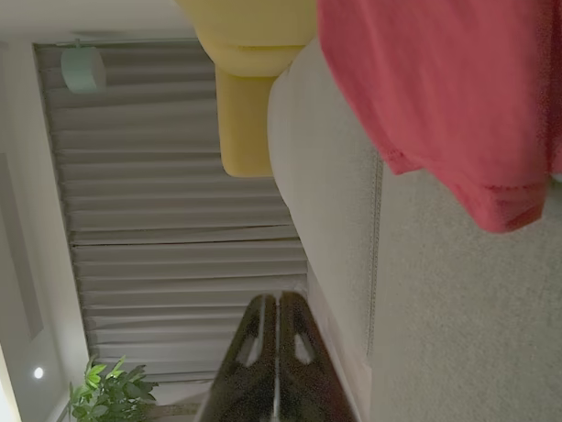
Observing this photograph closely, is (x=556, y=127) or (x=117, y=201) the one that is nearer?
(x=556, y=127)

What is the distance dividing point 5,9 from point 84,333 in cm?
268.7

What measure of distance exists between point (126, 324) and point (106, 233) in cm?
85.8

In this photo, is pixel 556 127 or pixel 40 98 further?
pixel 40 98

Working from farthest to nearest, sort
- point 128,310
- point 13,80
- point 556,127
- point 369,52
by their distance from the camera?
point 128,310 > point 13,80 > point 369,52 > point 556,127

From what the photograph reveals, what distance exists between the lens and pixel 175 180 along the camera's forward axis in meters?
3.79

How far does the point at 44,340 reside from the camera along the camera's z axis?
3.81 meters

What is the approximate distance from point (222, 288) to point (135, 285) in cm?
77.0

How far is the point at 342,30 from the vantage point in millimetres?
232

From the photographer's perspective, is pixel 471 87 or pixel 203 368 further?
pixel 203 368

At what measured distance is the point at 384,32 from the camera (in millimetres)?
208

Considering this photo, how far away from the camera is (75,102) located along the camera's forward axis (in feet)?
11.86

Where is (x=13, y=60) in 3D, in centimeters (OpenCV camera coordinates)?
(-199.3, -111.7, 346.8)

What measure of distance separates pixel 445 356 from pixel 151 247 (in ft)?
12.59

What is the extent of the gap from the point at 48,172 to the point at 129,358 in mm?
1794

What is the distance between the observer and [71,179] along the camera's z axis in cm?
373.0

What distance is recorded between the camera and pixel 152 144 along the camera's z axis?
3.71m

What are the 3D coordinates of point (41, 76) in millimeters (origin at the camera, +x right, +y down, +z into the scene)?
(-1829, -1020, 3561)

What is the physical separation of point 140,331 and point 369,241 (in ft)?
12.66

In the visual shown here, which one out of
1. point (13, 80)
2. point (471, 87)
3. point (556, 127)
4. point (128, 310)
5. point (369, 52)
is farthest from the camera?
point (128, 310)

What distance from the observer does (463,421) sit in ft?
0.73

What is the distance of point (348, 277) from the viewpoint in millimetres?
661

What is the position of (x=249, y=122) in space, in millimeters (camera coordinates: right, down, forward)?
(-190, -528, 2835)
